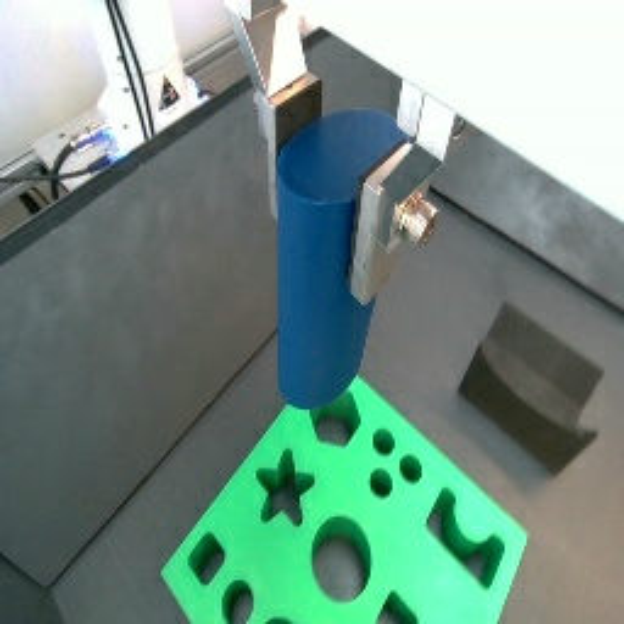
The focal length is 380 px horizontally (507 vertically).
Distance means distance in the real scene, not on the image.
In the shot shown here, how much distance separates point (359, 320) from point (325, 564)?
0.279m

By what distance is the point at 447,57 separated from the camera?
0.071m

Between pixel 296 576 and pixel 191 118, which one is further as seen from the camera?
pixel 191 118

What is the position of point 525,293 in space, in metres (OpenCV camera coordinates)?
(0.309, -0.022, 0.530)

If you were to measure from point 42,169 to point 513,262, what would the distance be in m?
0.839

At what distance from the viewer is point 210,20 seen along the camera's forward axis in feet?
3.222

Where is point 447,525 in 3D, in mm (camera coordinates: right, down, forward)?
(137, 152, 365)

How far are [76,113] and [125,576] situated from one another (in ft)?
2.545

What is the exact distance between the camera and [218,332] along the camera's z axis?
457 millimetres

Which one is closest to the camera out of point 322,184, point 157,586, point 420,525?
point 322,184

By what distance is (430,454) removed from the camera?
0.373m

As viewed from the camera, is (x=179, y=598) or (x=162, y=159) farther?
(x=162, y=159)

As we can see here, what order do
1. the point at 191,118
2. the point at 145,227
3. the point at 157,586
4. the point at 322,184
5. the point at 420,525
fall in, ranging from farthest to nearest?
the point at 191,118 > the point at 145,227 > the point at 157,586 > the point at 420,525 > the point at 322,184

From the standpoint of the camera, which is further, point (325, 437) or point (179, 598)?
point (325, 437)

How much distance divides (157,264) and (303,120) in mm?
319

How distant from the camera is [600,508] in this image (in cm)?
39.5

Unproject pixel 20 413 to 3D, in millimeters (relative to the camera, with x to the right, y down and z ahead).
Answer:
(-261, 68, 347)

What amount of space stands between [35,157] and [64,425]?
0.558 m

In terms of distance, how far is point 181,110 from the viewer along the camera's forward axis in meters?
0.587

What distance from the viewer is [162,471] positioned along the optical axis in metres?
0.419

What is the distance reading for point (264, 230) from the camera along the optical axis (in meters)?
0.490

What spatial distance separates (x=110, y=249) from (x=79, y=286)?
4.1 centimetres

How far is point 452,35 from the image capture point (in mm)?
69
